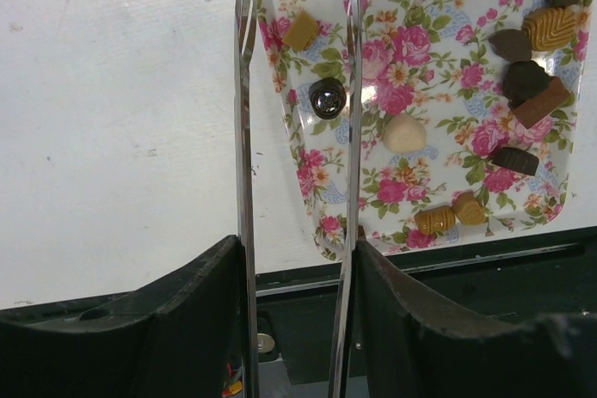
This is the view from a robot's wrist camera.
Should the camera pan left to bring the floral tray near 432,65 to the centre of the shot?
No
Rotate the picture 90 degrees anticlockwise: which edge, top or bottom, is the floral tray near 432,65 now closer to?
Top
